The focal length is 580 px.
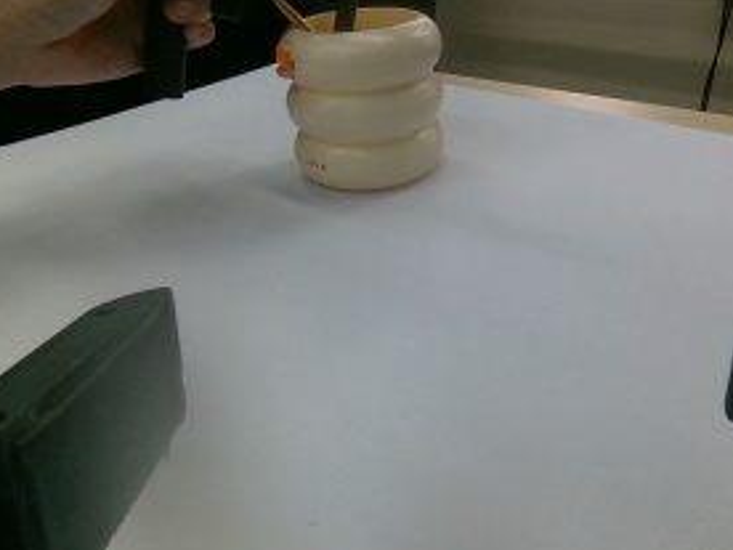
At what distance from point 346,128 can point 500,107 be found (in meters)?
0.201

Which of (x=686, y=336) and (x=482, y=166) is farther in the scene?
(x=482, y=166)

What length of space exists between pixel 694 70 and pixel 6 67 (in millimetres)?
1446

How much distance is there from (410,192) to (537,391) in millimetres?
186

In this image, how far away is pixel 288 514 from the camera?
0.187m

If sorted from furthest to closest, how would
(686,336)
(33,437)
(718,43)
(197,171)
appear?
(718,43) → (197,171) → (686,336) → (33,437)

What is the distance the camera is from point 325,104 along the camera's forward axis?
0.348m

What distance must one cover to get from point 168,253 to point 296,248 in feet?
0.244

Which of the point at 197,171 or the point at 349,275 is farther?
the point at 197,171

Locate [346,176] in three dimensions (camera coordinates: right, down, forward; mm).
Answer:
(-12, -62, 367)

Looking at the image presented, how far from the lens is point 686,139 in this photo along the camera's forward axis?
1.295ft

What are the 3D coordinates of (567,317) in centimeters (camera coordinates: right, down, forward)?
(8.9, 1.9, 25.0)

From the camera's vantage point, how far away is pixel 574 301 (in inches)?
10.14

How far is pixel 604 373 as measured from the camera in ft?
0.720

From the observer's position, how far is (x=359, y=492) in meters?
0.189

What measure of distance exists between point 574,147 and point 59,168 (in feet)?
1.322

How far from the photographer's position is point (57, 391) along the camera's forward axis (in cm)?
6.4

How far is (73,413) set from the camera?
64 millimetres

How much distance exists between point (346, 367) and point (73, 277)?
0.587 feet

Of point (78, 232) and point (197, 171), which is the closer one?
point (78, 232)

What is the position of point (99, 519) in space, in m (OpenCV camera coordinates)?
(-0.031, 0.028, 0.069)

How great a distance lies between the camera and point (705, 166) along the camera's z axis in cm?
35.7

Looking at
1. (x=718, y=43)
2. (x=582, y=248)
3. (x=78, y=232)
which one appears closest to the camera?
(x=582, y=248)
